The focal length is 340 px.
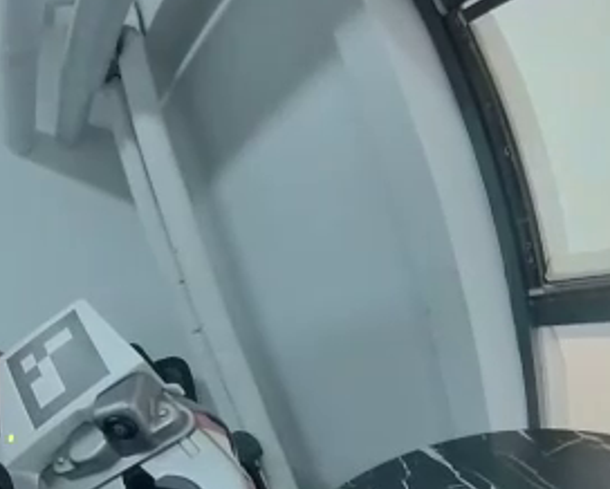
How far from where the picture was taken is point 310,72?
2.564ft

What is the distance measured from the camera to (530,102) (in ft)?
2.48

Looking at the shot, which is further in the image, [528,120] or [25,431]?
[528,120]

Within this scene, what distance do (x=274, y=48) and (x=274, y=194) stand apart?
1.201 ft

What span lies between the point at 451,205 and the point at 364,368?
45.5 cm

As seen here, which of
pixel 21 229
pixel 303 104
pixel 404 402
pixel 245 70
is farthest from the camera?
pixel 21 229

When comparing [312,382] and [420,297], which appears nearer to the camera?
[420,297]

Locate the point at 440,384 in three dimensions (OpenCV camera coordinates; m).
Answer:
(0.299, 0.291, 0.655)

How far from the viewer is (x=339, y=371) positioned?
88.5cm

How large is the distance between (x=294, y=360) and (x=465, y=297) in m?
0.62

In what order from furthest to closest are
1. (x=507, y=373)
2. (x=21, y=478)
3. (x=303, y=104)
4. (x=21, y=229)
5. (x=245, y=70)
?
(x=21, y=229) → (x=245, y=70) → (x=303, y=104) → (x=507, y=373) → (x=21, y=478)

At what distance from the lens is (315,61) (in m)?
0.77

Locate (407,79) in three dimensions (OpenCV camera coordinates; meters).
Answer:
(0.185, -0.320, 0.643)

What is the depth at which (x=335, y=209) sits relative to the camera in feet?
2.63

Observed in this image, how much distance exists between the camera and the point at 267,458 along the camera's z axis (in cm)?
90.0

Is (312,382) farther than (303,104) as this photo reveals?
Yes

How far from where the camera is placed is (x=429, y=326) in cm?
65.6

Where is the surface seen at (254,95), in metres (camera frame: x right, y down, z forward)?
(-0.133, -0.402, 0.933)

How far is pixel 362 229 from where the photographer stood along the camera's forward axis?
75.4cm

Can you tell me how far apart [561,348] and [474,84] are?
0.70 metres

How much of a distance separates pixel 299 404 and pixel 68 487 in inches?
40.76

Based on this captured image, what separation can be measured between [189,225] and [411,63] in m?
0.67

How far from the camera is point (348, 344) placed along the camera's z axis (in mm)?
845
